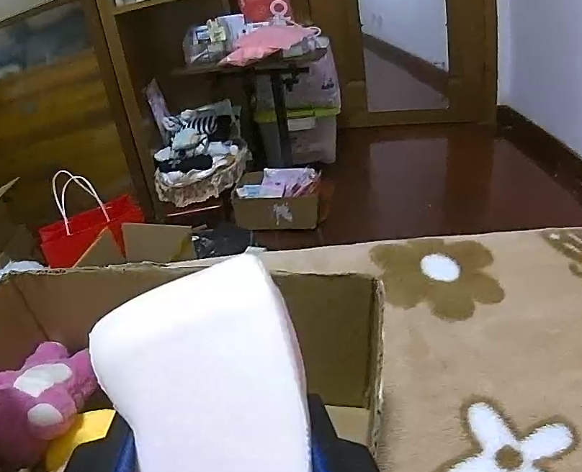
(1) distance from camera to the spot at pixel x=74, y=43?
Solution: Roughly 45.3 inches.
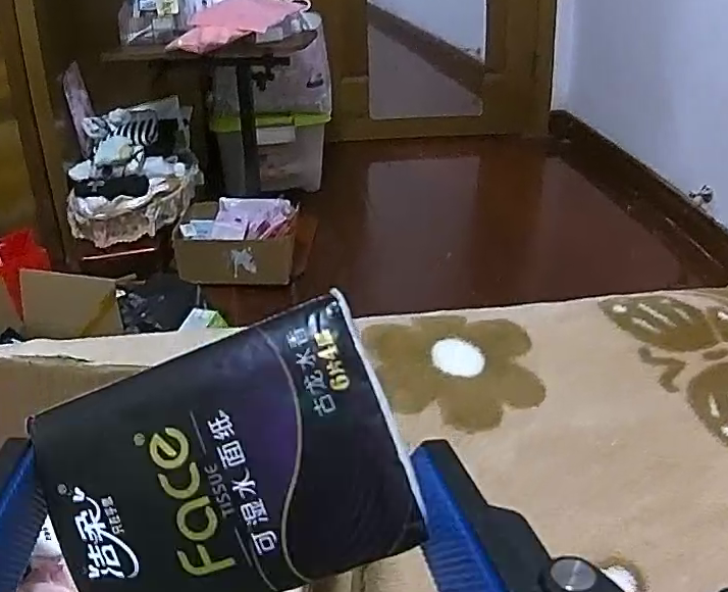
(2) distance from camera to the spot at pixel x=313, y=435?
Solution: Roughly 3.9 inches.
